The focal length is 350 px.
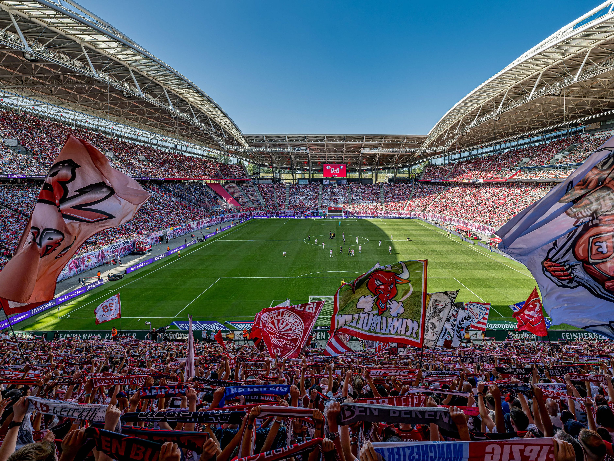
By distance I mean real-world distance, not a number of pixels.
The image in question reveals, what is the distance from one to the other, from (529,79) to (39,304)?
45.3 m

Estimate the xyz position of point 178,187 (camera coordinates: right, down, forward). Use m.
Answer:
(-25.77, -8.79, 74.01)

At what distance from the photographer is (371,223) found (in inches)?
2663

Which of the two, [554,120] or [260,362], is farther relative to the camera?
[554,120]

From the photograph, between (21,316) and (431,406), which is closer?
(431,406)

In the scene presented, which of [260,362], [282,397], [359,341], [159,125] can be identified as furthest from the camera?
[159,125]

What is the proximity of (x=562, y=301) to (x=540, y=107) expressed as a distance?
51675 mm

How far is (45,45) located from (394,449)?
38378 millimetres

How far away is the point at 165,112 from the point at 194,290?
106 feet

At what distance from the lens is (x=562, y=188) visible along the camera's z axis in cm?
609

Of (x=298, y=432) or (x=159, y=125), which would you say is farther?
(x=159, y=125)

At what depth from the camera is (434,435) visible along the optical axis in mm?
3014

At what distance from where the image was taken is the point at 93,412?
3.48 metres

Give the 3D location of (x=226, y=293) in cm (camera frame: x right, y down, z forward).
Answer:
(-595, 479, 2703)

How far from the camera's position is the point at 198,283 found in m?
30.0

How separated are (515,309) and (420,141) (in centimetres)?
6095

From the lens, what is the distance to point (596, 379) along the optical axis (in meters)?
6.07

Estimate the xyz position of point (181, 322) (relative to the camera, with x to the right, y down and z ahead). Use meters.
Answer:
(-7.30, 5.46, 21.48)

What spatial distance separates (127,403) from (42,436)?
4.69 feet

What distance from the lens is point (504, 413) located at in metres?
4.50

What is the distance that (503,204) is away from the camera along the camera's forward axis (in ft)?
184

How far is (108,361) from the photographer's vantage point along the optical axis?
10512 mm

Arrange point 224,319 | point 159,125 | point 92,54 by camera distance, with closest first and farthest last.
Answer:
point 224,319 → point 92,54 → point 159,125
